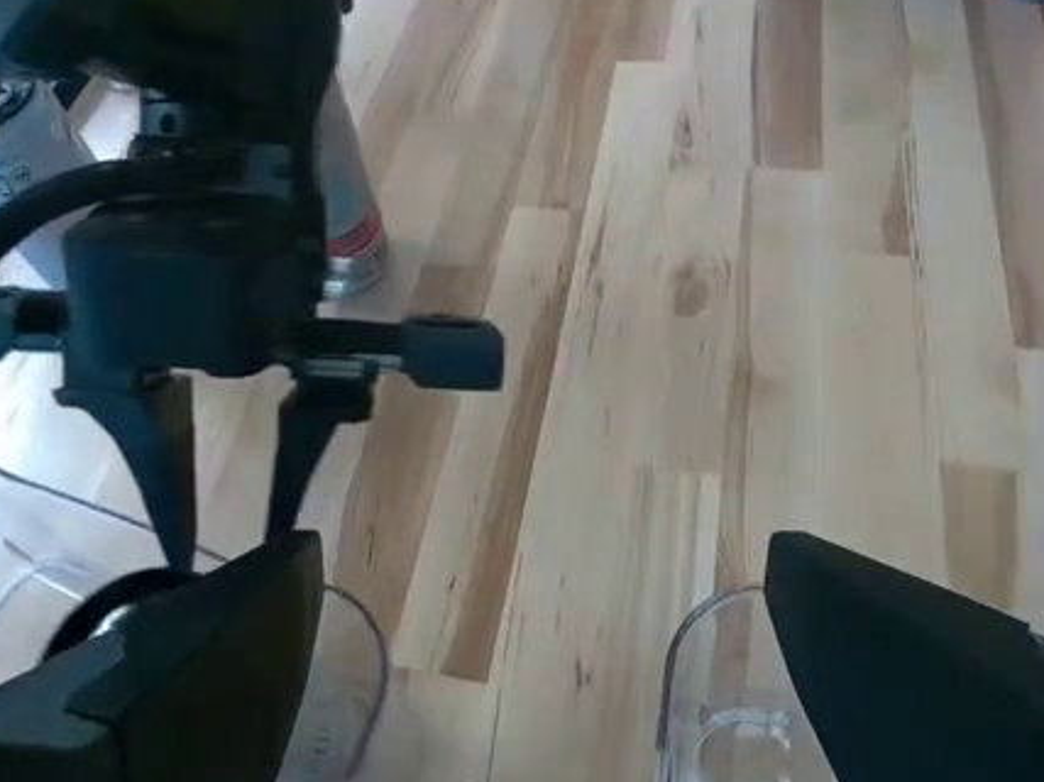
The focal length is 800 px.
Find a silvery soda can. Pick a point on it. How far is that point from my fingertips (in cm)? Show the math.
Where the fingertips would meet: at (558, 570), depth ≈ 11.0 cm
Silvery soda can: at (358, 238), depth ≈ 42.7 cm
Ahead = object depth − fingertip depth = 42.7 − 11.0 = 31.7 cm
Right of the fingertips ≈ -7.8 cm
Down from the fingertips ≈ -12.3 cm
Straight-line distance = √(ahead² + right² + down²) = √(31.7² + (-7.8)² + (-12.3)²) = 34.9 cm
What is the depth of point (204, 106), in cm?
23.0
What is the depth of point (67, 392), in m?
0.244
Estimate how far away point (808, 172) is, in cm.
46.1
